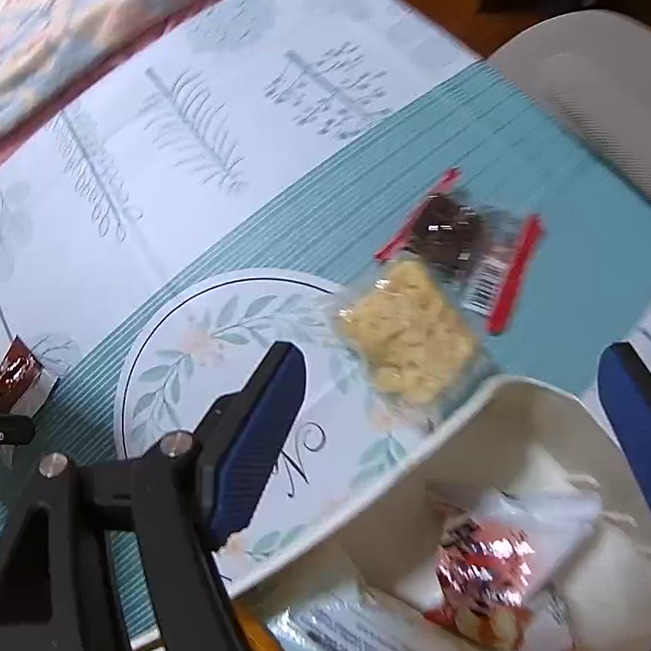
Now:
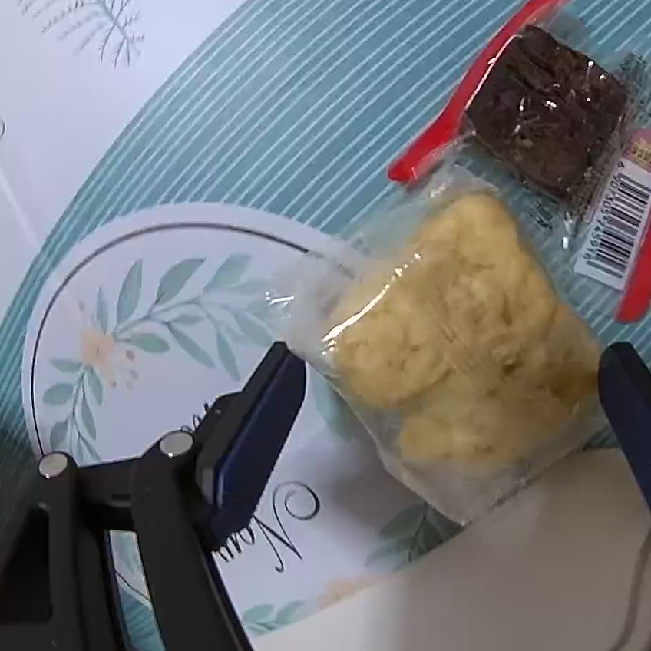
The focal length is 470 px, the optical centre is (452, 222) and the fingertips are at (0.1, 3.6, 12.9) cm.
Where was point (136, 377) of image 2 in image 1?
[222, 359]
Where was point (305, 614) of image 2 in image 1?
[304, 535]
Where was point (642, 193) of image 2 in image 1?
[497, 272]
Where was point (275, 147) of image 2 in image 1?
[319, 245]
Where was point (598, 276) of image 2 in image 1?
[476, 309]
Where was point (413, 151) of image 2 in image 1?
[385, 247]
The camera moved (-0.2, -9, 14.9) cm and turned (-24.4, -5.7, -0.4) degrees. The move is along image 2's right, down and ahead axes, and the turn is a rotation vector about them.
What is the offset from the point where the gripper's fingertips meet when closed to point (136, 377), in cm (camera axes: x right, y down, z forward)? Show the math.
In image 1: (222, 359)
Lens distortion: large, but it mostly cancels out here
Corrected for the turn = (222, 359) rotated by (24.4, 5.7, 0.4) degrees = (283, 152)
Shift in y = 152 − 377 = -225 px
Pixels from centre = 152 − 222 = -70 px
Depth = (focal length × move down − pixels from centre × move ahead) / shift = (470 × (-9) − (-70) × 14.9) / (-225) = (-4230 − (-1043)) / (-225) = -3187 / (-225) = 14.2 cm
Right of the camera ≈ -12.0 cm
Down from the camera ≈ 5.9 cm
Offset = (right, down, depth) − fingertips = (-12.0, 5.9, 14.2) − (0.1, 3.6, 12.9) = (-12.1, 2.3, 1.3) cm
Between the fingers? no
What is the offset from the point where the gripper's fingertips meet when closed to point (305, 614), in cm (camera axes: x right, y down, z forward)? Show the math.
In image 1: (304, 535)
Lens distortion: too large to triangulate
Estimated depth ≈ 14.0 cm
Right of the camera ≈ -6.3 cm
Down from the camera ≈ 16.7 cm
Offset = (right, down, depth) − fingertips = (-6.3, 16.7, 14.0) − (0.1, 3.6, 12.9) = (-6.4, 13.1, 1.1) cm
Between the fingers? no
